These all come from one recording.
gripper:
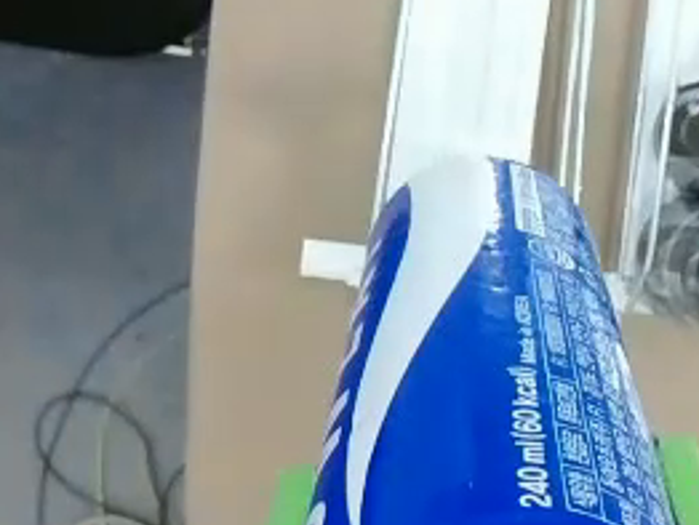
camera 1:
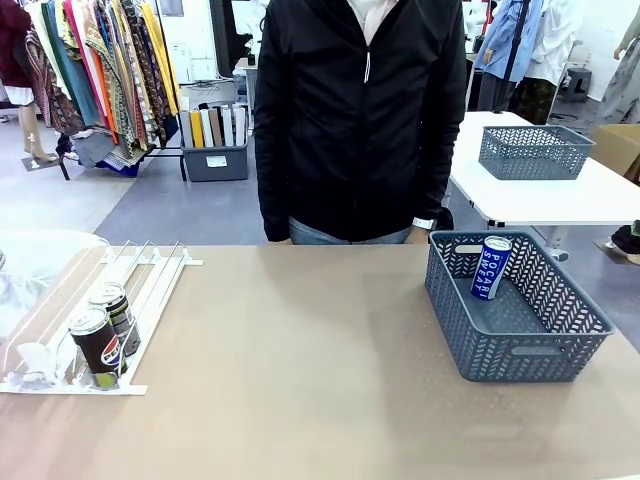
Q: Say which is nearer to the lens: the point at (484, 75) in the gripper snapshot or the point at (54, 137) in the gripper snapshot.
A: The point at (484, 75) in the gripper snapshot.
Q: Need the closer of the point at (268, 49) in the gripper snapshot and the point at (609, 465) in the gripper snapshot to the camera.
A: The point at (609, 465) in the gripper snapshot.
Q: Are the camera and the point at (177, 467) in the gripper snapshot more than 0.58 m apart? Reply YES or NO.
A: YES.
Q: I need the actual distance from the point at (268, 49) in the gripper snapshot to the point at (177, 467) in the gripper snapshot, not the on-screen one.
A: Approximately 1.08 m.
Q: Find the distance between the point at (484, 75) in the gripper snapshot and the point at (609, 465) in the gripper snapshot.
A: Approximately 0.35 m.
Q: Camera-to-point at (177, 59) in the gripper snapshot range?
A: Approximately 1.38 m.
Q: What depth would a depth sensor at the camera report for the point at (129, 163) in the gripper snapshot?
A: Approximately 1.39 m.
